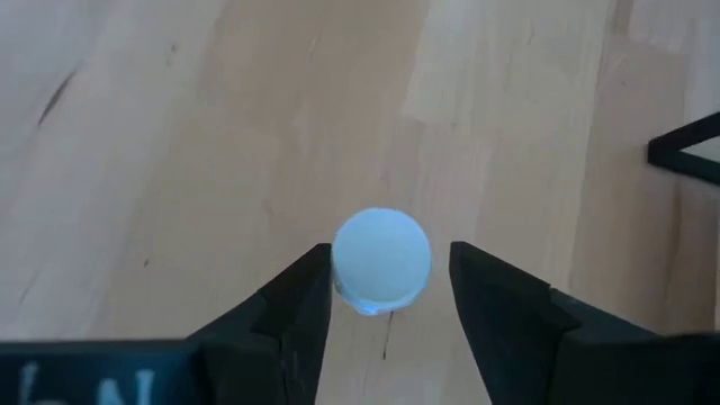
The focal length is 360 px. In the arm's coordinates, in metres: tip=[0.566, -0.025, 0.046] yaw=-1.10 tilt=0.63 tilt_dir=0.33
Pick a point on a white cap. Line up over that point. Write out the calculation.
White cap: pixel (380, 245)
Spot straight below the gripper: (394, 260)
Gap right in the picture ≈ -0.007 m
Gap up in the picture ≈ 0.002 m
Picture right, in the arm's axes = (cos(yaw), sin(yaw)) = (cos(-1.10), sin(-1.10)) = (0.454, -0.891)
Picture up, in the arm's axes = (-sin(yaw), cos(yaw)) = (0.891, 0.454)
Move = gap right × picture right + gap up × picture up = -0.007 × (0.454, -0.891) + 0.002 × (0.891, 0.454) = (-0.001, 0.007) m
Target = tip + move = (0.566, -0.025) + (-0.001, 0.007) = (0.565, -0.018) m
Distance to move = √((-0.001)² + 0.007²) = 0.007 m
Lined up before the move (within 0.02 m)? 0.007 < 0.02, so yes
